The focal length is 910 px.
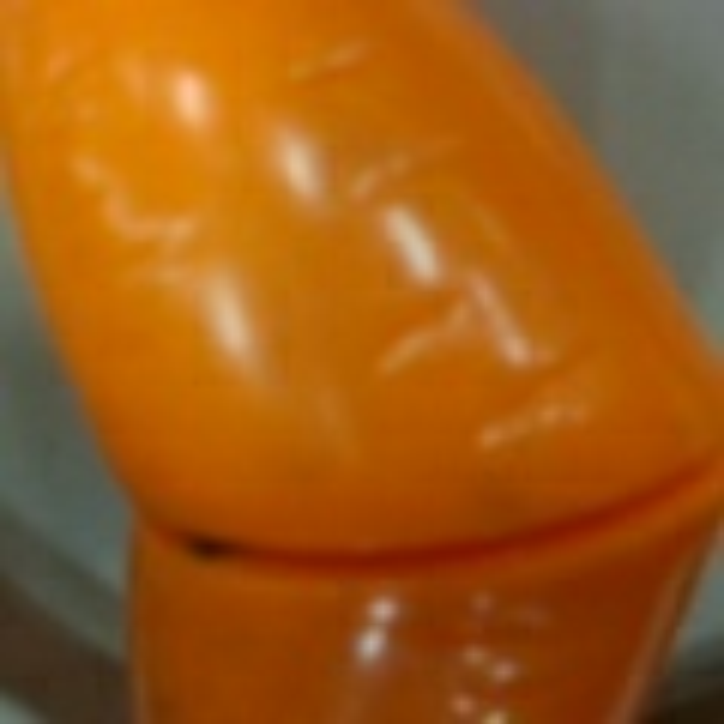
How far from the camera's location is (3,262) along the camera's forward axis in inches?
2.89

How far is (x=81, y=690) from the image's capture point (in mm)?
81

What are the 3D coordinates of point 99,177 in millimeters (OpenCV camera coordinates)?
(-14, -10, 44)

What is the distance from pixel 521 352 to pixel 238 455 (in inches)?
0.53

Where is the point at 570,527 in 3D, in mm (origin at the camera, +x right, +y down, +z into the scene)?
(8, 6, 41)

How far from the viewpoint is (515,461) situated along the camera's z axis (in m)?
0.040

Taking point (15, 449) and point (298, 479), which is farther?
point (15, 449)

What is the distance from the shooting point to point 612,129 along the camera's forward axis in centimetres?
6.7

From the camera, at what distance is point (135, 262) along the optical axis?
0.139 ft

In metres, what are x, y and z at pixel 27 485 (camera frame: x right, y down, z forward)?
(-0.031, 0.008, 0.080)

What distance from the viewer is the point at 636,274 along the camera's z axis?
47mm

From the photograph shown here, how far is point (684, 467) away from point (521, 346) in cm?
1.0

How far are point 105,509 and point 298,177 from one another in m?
0.049

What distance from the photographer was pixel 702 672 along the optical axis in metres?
0.084

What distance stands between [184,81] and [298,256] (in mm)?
10

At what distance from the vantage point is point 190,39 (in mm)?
43

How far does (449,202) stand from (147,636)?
29 mm

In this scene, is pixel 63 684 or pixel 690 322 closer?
pixel 690 322

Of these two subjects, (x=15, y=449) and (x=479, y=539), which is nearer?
(x=479, y=539)

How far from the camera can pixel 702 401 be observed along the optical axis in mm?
46
